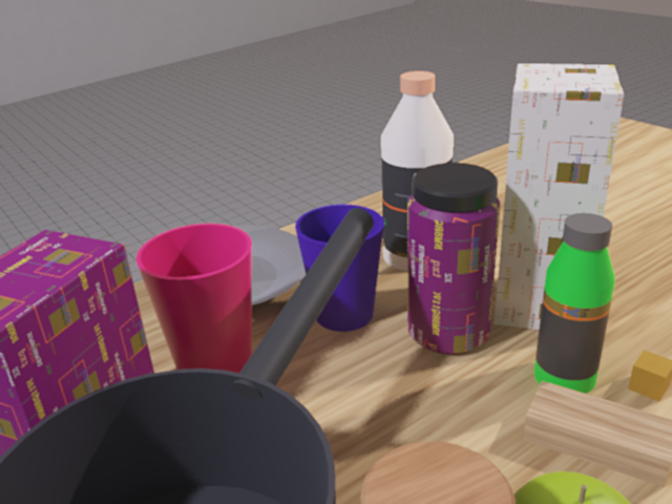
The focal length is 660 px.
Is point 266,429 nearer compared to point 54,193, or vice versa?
point 266,429

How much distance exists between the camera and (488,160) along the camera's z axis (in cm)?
88.4

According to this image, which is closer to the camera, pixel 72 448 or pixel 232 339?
pixel 72 448

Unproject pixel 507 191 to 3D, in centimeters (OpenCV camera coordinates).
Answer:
(13.0, -4.6, 49.9)

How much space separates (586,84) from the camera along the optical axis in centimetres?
46.6

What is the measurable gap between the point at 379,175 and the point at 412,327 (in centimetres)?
188.8

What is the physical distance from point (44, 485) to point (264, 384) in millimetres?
129

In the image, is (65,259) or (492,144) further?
(492,144)

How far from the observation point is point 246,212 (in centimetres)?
217.7

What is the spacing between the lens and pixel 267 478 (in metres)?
0.402

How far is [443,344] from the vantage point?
51.9 centimetres

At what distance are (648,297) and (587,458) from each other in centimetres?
21.7

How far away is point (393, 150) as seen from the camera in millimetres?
592

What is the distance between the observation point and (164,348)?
0.556 m

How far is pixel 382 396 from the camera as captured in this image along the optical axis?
0.491 m

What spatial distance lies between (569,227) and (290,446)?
0.745 ft

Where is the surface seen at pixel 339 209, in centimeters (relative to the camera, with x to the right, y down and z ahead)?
(0.3, -3.7, 57.2)
